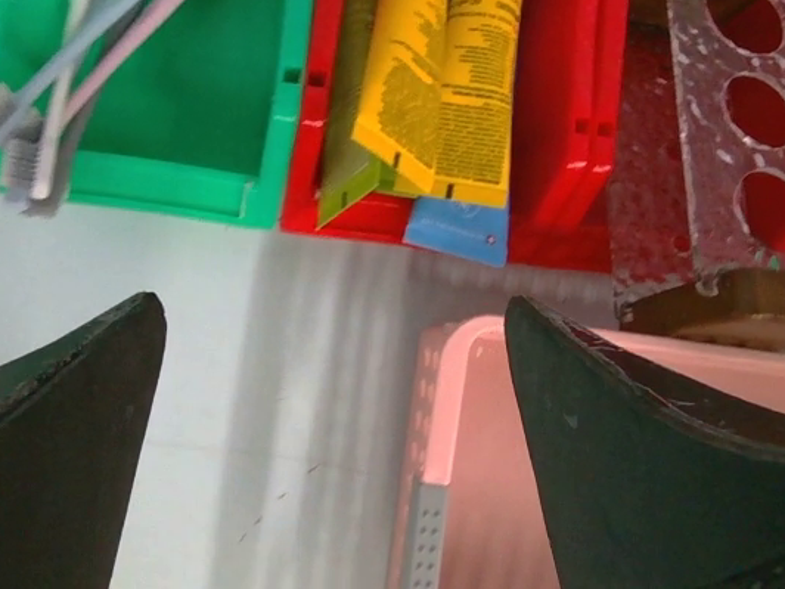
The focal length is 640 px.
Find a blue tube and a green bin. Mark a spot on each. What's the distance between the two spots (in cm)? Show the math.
Blue tube: at (456, 228), depth ≈ 27.6 cm
Green bin: at (152, 183), depth ≈ 27.2 cm
Offset across the image ≈ 13.2 cm
Depth offset = 27.6 - 27.2 = 0.4 cm
Distance = √(offset across the image² + depth offset²) = √(13.2² + 0.4²) = 13.2 cm
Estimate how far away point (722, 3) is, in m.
0.285
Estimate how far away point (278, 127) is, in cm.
24.7
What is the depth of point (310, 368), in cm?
31.4
